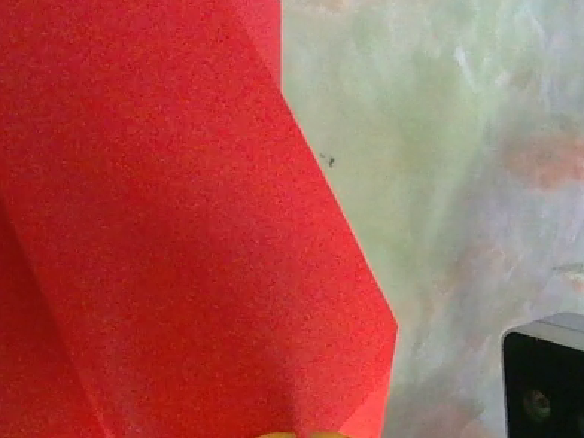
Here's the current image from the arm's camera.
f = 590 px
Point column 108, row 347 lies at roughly 7.2 cm from the camera.
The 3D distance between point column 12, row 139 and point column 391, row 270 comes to 11.2 cm.
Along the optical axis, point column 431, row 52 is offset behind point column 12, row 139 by 10.3 cm.
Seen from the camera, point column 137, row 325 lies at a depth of 7.4 cm.
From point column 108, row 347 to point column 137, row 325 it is 0.4 cm.
